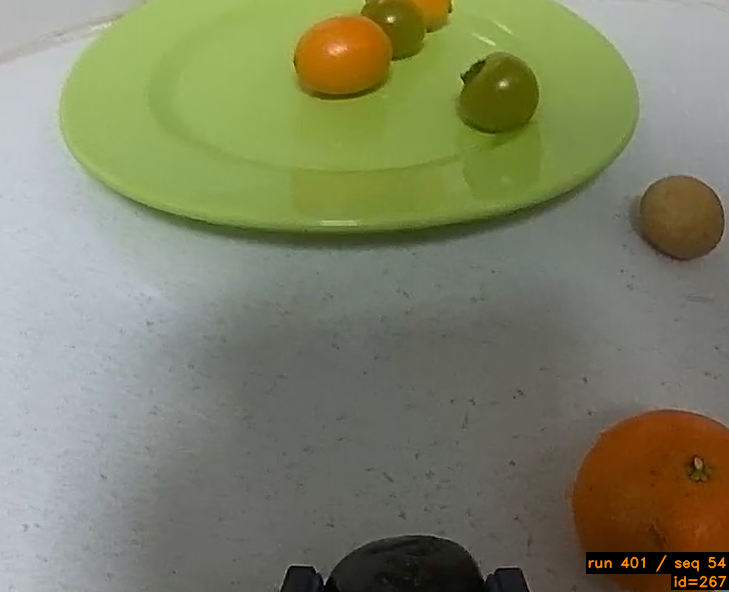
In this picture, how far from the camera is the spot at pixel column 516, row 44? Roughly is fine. 26 cm
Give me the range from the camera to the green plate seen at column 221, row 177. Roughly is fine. 19 cm
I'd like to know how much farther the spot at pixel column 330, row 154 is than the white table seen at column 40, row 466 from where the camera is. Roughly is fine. 7 cm
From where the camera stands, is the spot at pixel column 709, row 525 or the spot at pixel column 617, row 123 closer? the spot at pixel column 709, row 525
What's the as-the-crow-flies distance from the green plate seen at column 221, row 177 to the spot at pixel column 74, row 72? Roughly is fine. 10 cm
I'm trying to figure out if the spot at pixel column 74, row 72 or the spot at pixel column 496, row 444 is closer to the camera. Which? the spot at pixel column 496, row 444
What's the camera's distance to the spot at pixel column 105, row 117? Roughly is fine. 21 cm
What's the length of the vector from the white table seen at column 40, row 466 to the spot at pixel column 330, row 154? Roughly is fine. 13 cm
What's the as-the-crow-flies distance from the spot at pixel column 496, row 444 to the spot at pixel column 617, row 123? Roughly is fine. 13 cm
